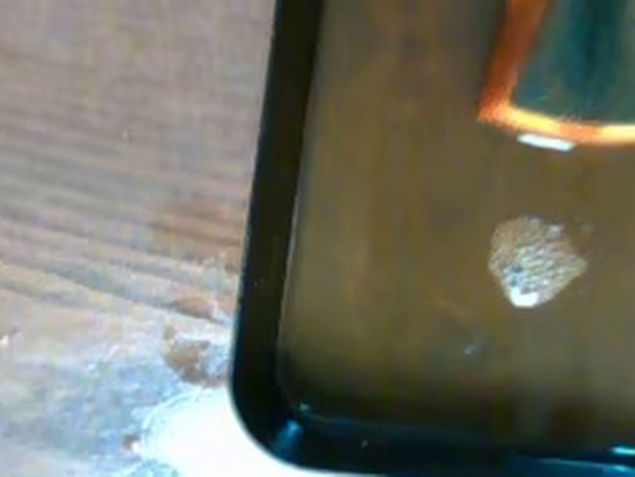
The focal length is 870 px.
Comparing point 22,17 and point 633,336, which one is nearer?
point 633,336

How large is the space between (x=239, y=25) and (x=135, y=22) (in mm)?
33

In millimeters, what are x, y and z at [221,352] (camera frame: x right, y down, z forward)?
(-29, 36, 280)

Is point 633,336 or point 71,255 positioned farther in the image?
point 71,255

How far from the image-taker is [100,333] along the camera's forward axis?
284 mm

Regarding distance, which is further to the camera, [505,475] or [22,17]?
[22,17]

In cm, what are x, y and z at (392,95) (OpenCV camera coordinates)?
(2.4, -4.4, 27.1)

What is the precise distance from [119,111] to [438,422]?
0.139 meters

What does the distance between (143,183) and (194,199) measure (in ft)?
0.055

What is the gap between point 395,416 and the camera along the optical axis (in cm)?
27.0

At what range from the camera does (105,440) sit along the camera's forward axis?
28.3 centimetres

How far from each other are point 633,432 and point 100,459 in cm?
16.8

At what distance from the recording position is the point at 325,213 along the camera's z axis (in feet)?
0.895

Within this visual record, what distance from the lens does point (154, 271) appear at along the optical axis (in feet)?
0.928

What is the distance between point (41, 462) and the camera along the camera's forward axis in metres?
0.285

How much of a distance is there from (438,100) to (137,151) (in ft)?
0.313

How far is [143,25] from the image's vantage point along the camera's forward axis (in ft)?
0.933

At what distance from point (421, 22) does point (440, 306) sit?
8.8cm

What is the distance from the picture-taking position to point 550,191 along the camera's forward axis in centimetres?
26.6

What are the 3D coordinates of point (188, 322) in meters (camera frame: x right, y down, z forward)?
(-0.039, 0.027, 0.281)

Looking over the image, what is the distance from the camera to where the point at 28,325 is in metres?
0.287
